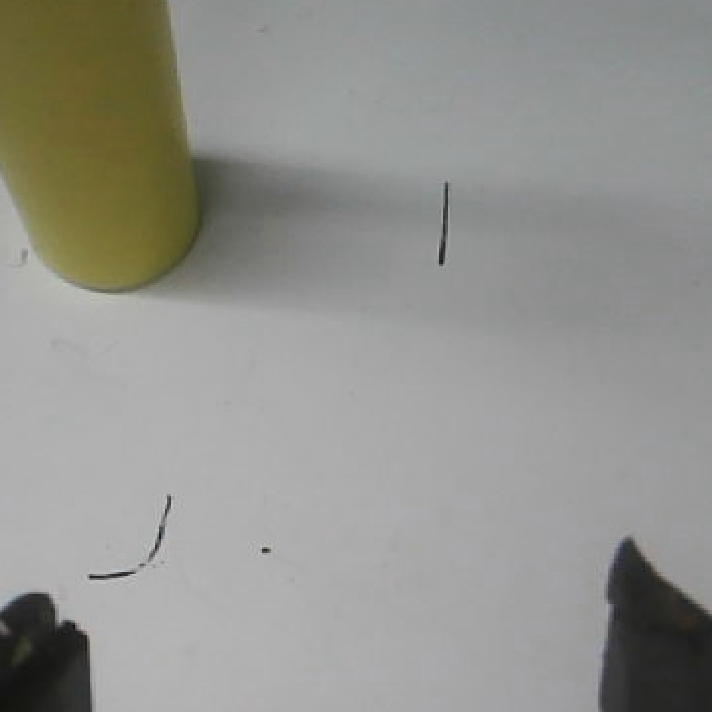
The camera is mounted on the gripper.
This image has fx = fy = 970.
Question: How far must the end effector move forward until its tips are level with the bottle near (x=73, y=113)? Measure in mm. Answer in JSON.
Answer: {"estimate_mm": 180}

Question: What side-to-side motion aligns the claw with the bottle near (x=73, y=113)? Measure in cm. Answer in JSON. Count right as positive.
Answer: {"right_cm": -7.3}

